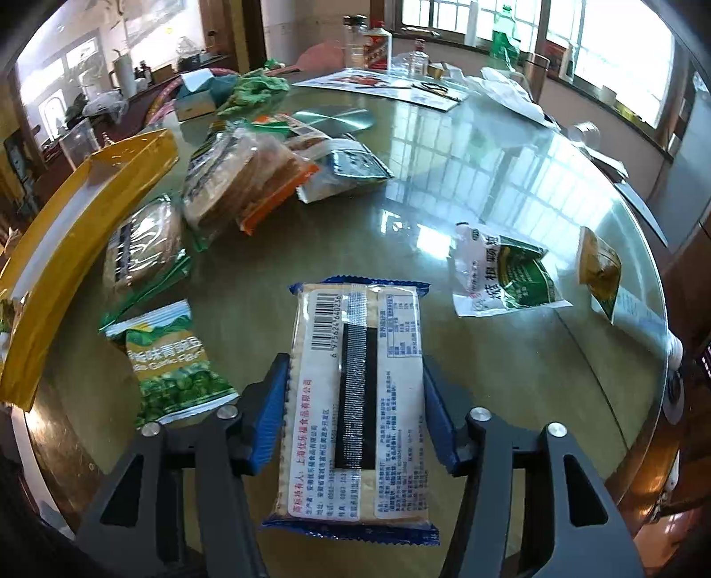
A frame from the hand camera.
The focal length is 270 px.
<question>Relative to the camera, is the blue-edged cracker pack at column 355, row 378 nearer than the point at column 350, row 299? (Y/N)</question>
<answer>Y.</answer>
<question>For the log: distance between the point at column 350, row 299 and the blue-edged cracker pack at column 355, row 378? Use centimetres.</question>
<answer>3.7cm.</answer>
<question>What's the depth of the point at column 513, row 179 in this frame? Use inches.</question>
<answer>10.1in.</answer>
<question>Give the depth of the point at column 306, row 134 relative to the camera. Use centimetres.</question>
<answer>22.7cm.</answer>
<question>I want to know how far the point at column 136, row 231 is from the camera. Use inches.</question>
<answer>6.1in.</answer>
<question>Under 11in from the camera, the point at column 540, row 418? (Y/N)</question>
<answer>Y.</answer>
